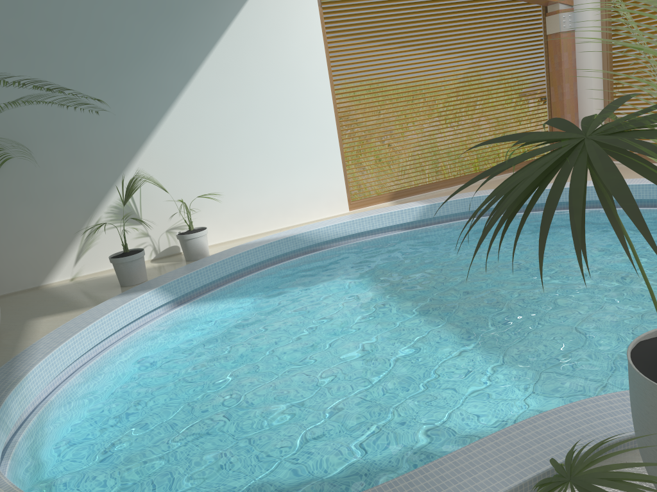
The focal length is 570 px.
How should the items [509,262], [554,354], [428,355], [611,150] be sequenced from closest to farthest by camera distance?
[611,150] < [554,354] < [428,355] < [509,262]

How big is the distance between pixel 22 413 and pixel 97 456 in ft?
3.62

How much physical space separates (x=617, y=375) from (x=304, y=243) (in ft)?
15.3

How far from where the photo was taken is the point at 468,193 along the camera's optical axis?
847cm

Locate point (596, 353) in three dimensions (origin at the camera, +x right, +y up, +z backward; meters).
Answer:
(1.90, -0.76, -4.04)

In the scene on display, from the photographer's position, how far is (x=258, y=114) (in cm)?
799

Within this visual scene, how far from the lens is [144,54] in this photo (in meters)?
7.31

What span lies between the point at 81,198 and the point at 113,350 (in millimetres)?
2665

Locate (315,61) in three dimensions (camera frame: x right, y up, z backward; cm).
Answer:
(-19, 264, -816)

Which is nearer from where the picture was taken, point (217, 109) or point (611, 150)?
point (611, 150)

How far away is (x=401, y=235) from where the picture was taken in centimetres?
803

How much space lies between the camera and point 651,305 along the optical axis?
4645 mm

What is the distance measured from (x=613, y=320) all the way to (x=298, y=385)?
2519 millimetres

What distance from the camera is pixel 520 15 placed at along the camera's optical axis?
13996 mm

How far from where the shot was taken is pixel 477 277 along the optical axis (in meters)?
5.90

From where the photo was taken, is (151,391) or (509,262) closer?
(151,391)

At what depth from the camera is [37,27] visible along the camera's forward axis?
6826 millimetres

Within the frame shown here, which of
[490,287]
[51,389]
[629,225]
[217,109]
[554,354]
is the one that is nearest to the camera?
[554,354]

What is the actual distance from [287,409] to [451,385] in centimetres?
115

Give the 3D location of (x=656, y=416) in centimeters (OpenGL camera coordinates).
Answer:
(117, -60, -202)

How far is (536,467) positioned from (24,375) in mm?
3791

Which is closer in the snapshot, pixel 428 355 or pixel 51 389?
pixel 428 355

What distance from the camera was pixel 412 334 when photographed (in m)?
4.83
